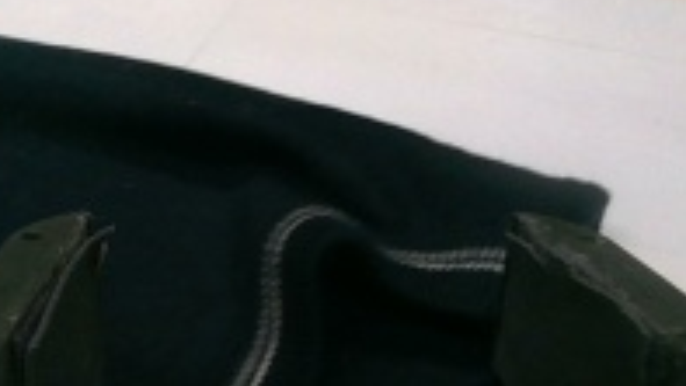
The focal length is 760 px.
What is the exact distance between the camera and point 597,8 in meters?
0.323

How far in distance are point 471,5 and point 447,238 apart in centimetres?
14.1

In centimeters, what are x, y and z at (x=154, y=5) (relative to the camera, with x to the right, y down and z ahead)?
(-8.0, -7.9, 31.8)

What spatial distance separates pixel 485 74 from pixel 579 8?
6.2 centimetres

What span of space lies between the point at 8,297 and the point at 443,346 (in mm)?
133

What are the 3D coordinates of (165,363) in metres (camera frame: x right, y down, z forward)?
(-0.044, 0.043, 0.182)

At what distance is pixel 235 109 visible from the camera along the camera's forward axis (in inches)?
9.36

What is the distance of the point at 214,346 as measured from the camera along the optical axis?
0.186 m

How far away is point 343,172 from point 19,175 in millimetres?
103

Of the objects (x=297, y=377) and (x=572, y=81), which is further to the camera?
(x=572, y=81)

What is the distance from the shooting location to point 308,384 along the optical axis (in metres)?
0.177

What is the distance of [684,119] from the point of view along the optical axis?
0.272 meters

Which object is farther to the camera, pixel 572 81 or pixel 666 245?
pixel 572 81

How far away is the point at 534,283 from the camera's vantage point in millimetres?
103

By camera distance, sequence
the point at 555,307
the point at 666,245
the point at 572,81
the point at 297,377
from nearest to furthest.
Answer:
1. the point at 555,307
2. the point at 297,377
3. the point at 666,245
4. the point at 572,81

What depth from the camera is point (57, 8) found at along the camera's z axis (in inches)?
12.36

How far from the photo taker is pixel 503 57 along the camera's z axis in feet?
0.971

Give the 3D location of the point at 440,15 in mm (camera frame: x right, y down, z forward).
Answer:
(37, -70, 317)

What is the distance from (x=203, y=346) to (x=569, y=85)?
16.9cm

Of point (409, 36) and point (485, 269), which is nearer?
point (485, 269)

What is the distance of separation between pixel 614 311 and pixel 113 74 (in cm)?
19.9

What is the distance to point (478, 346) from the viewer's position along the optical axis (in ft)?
0.636

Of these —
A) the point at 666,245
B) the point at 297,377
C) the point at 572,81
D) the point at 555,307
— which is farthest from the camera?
the point at 572,81
